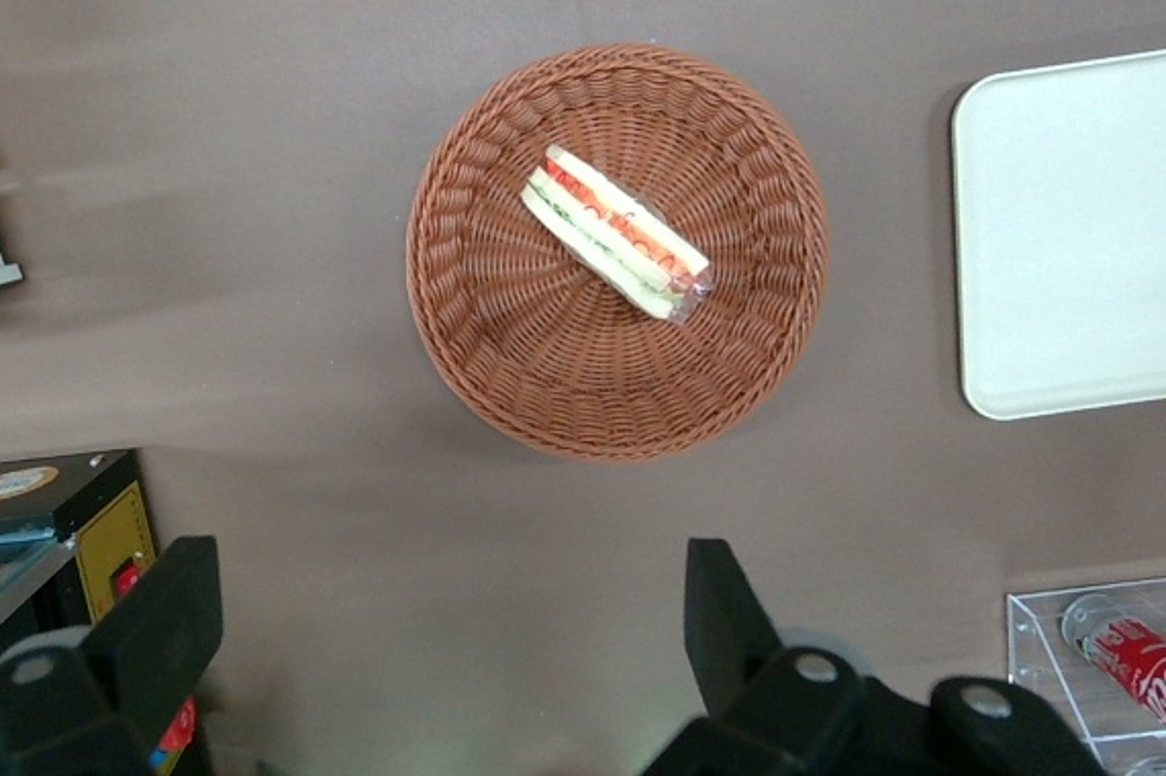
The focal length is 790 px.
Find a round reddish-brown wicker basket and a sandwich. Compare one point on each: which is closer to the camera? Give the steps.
Round reddish-brown wicker basket: at (493, 327), depth: about 60.0 cm
Sandwich: at (613, 235), depth: about 50.6 cm
Comparison: 50.6 < 60.0
Closer to the camera: sandwich
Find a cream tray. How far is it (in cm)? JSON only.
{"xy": [1064, 235], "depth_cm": 59.5}
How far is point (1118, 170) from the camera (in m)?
0.585
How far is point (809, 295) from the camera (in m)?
0.553
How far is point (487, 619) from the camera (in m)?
0.663
